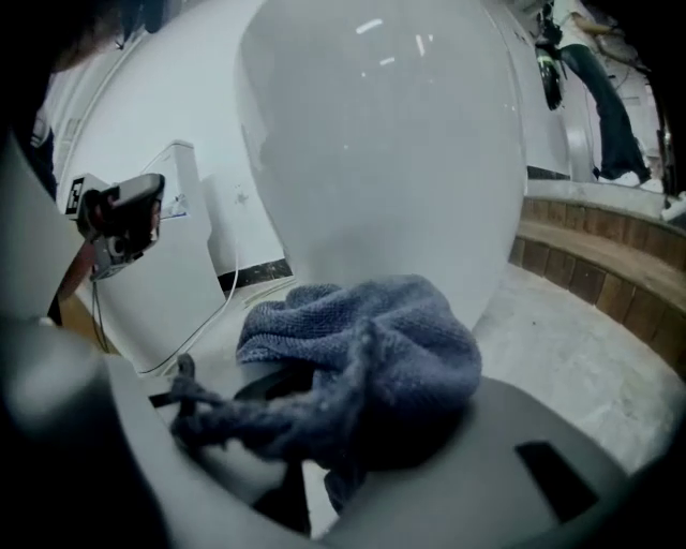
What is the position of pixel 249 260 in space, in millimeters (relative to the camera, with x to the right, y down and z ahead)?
(-480, -57, 711)

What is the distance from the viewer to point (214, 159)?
523 millimetres

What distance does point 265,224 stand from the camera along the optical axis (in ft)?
2.165

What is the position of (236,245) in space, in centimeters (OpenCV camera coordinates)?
(-53.6, -12.8, 67.8)

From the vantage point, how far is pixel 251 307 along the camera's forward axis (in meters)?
0.528

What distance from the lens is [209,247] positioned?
0.668 metres

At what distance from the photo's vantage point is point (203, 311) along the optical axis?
0.485 m

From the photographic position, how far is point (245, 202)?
0.614m

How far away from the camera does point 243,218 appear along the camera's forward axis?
0.638 m

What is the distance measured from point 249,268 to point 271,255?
0.145m

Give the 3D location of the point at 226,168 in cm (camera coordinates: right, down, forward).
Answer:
(-54.4, -46.0, 54.9)

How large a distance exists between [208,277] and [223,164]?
50.4cm

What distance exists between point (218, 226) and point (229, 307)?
1.295 ft

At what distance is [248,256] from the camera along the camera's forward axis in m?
0.705

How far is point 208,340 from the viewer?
378mm

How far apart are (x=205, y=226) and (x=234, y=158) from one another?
0.327 meters

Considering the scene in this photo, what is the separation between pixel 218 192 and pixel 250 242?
0.946 ft
